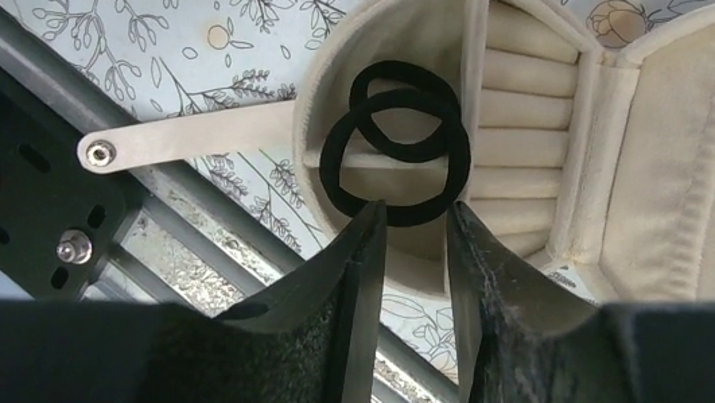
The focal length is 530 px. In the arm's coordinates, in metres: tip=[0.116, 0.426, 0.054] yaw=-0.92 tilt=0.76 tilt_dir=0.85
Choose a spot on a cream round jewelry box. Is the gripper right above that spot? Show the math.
Cream round jewelry box: pixel (671, 165)
Spot straight below the gripper: (418, 211)
Error right in the picture ≈ 0.070 m
Error up in the picture ≈ 0.014 m
Picture right, in the arm's axes = (cos(yaw), sin(yaw)) = (cos(-0.92), sin(-0.92)) = (0.606, -0.796)
Picture up, in the arm's axes = (-sin(yaw), cos(yaw)) = (0.796, 0.606)
Move = error right * picture right + error up * picture up = 0.070 * (0.606, -0.796) + 0.014 * (0.796, 0.606) = (0.054, -0.047) m
Target = tip + move = (0.116, 0.426) + (0.054, -0.047) = (0.170, 0.379) m
Distance to move = sqrt(0.054^2 + (-0.047)^2) = 0.072 m
Lined up (within 0.02 m)? 0.072 >= 0.02, so no
